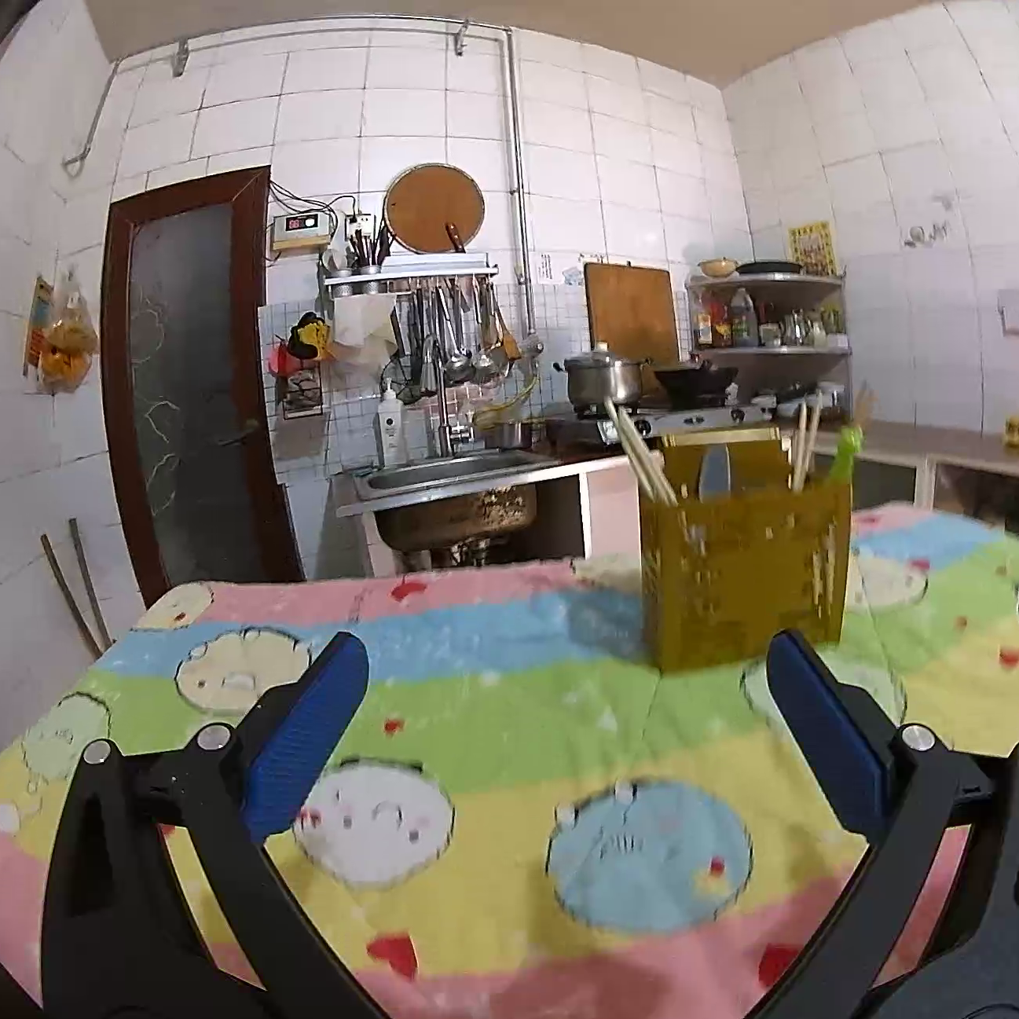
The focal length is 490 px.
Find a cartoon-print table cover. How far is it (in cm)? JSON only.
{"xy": [536, 824], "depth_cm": 20.6}
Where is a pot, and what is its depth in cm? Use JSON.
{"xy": [602, 377], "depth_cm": 146.5}
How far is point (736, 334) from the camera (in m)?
2.008
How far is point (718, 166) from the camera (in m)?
2.031
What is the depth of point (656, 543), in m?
0.323
